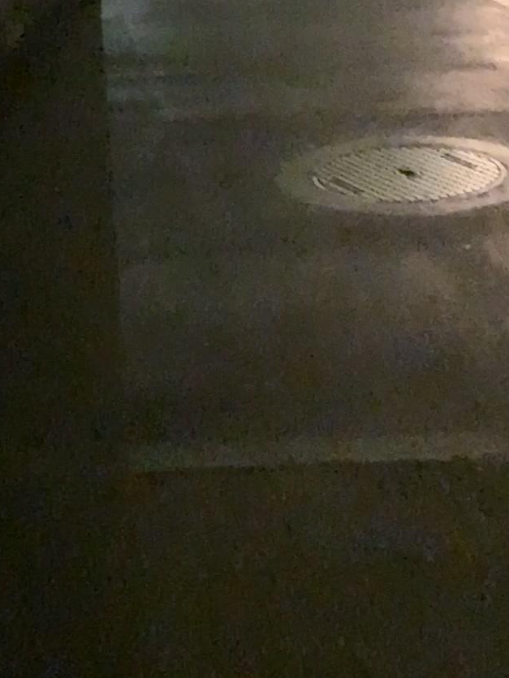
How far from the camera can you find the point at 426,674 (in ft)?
7.30

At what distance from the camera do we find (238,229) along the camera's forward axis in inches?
171

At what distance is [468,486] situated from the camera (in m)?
2.79

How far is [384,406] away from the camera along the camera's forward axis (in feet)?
10.3

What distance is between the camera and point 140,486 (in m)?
2.87

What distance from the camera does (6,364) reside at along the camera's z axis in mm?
3492

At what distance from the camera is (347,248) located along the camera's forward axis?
4.11 meters
